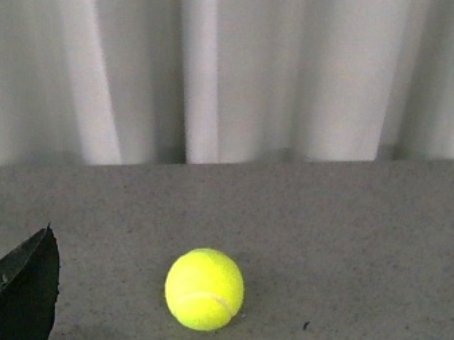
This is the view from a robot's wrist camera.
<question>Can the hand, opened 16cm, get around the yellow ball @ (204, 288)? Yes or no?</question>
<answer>Yes</answer>
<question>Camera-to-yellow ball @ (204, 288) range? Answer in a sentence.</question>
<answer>It's 42.4cm away.</answer>
